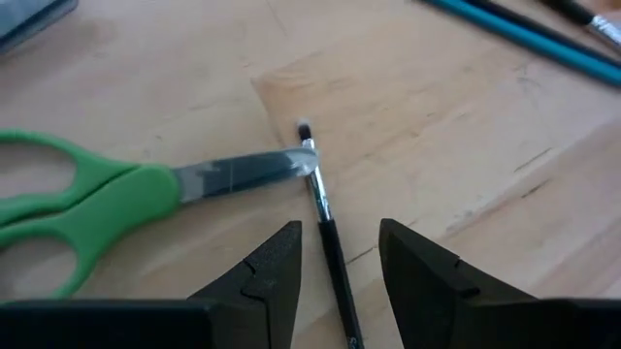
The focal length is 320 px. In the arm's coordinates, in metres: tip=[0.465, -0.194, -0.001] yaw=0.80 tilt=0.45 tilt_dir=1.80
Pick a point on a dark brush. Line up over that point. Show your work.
Dark brush: pixel (325, 218)
Spot straight below the gripper: (334, 229)
Gap right in the picture ≈ -0.003 m
Gap up in the picture ≈ 0.005 m
Picture right, in the arm's axes = (cos(yaw), sin(yaw)) = (cos(0.80), sin(0.80)) = (0.697, 0.717)
Picture up, in the arm's axes = (-sin(yaw), cos(yaw)) = (-0.717, 0.697)
Move = gap right * picture right + gap up * picture up = -0.003 * (0.697, 0.717) + 0.005 * (-0.717, 0.697) = (-0.006, 0.001) m
New position = tip + move = (0.465, -0.194) + (-0.006, 0.001) = (0.459, -0.193) m
Length of the move = sqrt((-0.006)^2 + 0.001^2) = 0.006 m
Lined up before the move (within 0.02 m)? 0.006 < 0.02, so yes
